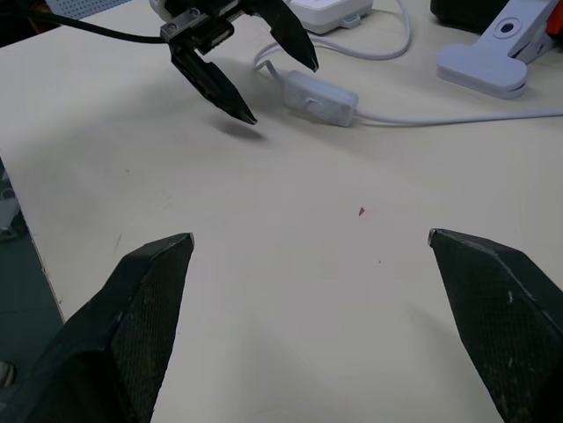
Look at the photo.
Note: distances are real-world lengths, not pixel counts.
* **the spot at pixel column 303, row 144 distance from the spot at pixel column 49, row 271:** 19.0 centimeters.
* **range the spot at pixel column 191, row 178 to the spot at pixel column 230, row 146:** 4.1 centimeters.
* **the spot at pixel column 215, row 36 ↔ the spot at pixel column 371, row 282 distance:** 20.6 centimeters.
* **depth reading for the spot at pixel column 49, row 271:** 21.6 centimeters.
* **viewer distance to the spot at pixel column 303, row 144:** 25.9 centimeters.
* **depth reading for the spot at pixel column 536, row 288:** 6.4 centimeters.
